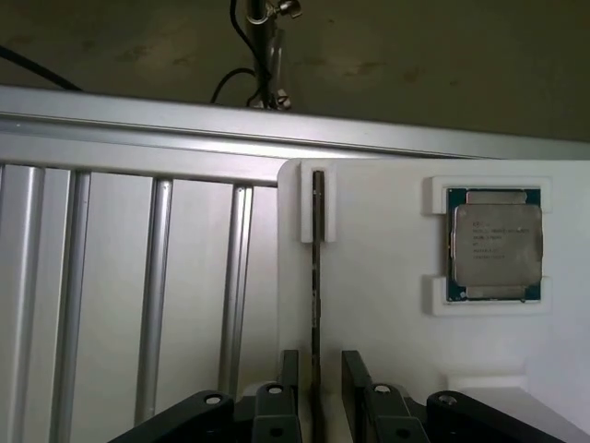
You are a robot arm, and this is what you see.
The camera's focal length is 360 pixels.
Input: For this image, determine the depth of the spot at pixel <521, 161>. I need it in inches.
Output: about 7 inches
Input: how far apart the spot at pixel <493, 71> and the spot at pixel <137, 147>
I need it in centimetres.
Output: about 121 centimetres
